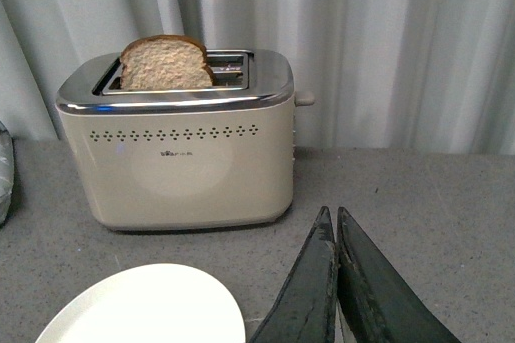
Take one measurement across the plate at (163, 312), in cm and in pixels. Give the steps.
Actual span ≈ 17.3 cm
Edges: (58, 313), (240, 313)
Span in the image = 240 − 58 = 182 px
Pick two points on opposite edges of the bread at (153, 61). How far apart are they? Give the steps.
Actual span ≈ 8.8 cm
Edges: (122, 63), (206, 60)
Span in the image = √((206 − 122)² + (63 − 60)²) = 84 px
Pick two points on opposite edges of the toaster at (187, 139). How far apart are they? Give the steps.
Actual span ≈ 24.1 cm
Edges: (69, 144), (293, 135)
Span in the image = √((293 − 69)² + (144 − 135)²) = 224 px
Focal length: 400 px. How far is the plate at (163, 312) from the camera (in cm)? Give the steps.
Depth = focal length × actual span / span in the image = 400 × 17.3 / 182 = 38.0 cm
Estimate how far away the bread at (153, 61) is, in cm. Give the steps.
Depth = focal length × actual span / span in the image = 400 × 8.8 / 84 = 41.9 cm
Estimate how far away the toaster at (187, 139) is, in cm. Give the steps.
Depth = focal length × actual span / span in the image = 400 × 24.1 / 224 = 43.0 cm
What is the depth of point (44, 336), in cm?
35.5
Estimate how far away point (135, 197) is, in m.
0.448
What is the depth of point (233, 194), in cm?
45.6
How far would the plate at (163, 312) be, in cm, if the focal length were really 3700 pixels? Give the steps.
Depth = focal length × actual span / span in the image = 3700 × 17.3 / 182 = 351.7 cm
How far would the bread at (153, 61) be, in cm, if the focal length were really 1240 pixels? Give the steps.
Depth = focal length × actual span / span in the image = 1240 × 8.8 / 84 = 129.9 cm
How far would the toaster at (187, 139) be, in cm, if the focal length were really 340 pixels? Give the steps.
Depth = focal length × actual span / span in the image = 340 × 24.1 / 224 = 36.6 cm
